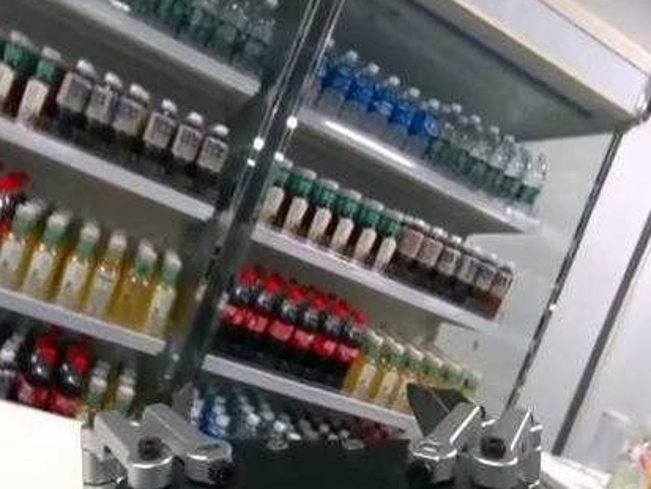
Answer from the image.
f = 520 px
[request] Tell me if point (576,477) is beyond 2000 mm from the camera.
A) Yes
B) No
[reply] B
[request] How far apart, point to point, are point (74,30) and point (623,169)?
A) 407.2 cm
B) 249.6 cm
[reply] B
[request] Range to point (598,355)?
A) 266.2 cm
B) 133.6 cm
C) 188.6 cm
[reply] A
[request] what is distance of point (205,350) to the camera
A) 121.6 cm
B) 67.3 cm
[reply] A
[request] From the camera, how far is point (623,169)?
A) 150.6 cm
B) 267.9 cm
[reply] B
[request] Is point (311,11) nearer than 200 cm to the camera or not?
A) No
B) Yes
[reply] B
